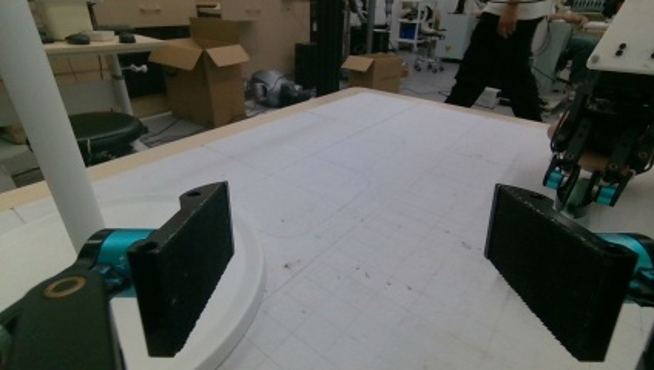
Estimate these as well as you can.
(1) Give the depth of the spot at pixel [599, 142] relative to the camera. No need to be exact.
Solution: I'd estimate 0.31 m.
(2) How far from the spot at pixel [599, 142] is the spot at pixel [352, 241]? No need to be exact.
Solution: Just about 0.25 m.
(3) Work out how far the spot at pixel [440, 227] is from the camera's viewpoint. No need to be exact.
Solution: Around 0.30 m.
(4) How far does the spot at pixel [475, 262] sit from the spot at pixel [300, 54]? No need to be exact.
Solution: Around 3.26 m.
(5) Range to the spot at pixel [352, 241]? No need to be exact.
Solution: The depth is 0.28 m.
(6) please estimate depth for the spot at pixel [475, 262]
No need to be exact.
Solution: The camera is 0.26 m from the spot at pixel [475, 262].
